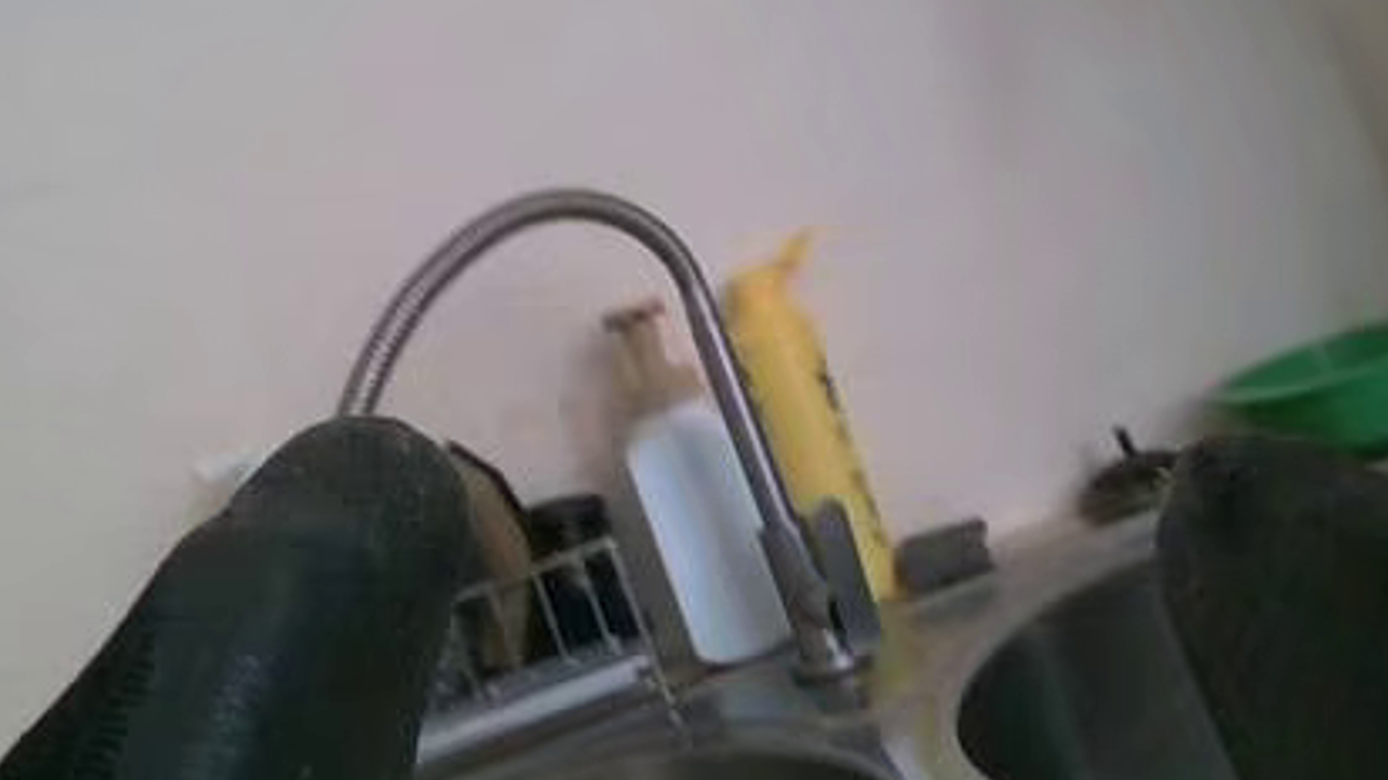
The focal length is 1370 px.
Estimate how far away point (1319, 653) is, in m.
0.080
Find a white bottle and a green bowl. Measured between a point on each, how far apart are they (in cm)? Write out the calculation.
White bottle: at (694, 492), depth ≈ 68.5 cm
Green bowl: at (1372, 384), depth ≈ 69.4 cm
Offset across the image ≈ 34.9 cm
Depth offset = 69.4 - 68.5 = 0.9 cm
Total distance = √(offset across the image² + depth offset²) = √(34.9² + 0.9²) = 34.9 cm
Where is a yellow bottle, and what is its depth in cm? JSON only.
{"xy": [774, 334], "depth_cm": 72.0}
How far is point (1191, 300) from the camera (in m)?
0.805
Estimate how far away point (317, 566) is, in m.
0.075
